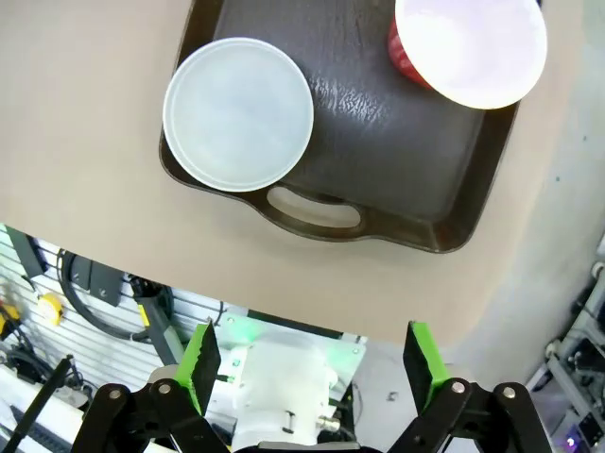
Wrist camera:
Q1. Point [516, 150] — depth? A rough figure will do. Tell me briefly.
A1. Roughly 28 cm.

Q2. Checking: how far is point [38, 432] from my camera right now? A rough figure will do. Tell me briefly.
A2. I'd estimate 63 cm.

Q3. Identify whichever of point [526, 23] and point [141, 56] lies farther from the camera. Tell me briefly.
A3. I'd go with point [141, 56].

